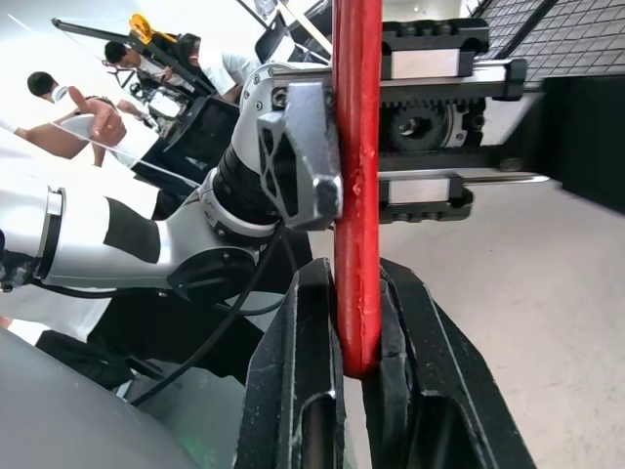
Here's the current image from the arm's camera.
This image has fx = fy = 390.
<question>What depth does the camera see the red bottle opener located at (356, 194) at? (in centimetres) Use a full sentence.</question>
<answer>Along the camera's viewing axis, the red bottle opener located at (356, 194) is 6.3 cm out.</answer>
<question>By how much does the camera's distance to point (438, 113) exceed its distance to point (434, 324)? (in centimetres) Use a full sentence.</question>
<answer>How much farther point (438, 113) is than point (434, 324) from the camera: 4.5 cm.</answer>
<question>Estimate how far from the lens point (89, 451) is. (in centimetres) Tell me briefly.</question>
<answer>Point (89, 451) sits 18.1 cm from the camera.</answer>
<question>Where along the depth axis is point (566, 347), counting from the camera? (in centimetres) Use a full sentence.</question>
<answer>From the look of it, point (566, 347) is 16.8 cm from the camera.</answer>
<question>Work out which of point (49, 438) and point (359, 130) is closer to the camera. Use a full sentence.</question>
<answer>In the comparison between point (49, 438) and point (359, 130), the closer to the camera is point (359, 130).</answer>
